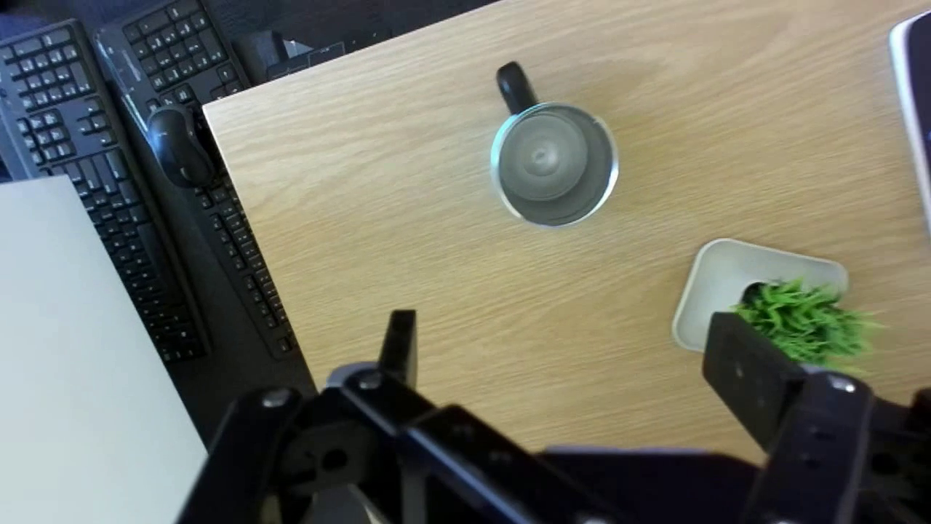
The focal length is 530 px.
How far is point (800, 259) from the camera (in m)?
0.504
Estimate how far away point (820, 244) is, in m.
0.502
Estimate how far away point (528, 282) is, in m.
0.529
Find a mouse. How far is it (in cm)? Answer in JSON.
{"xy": [180, 149], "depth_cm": 61.4}
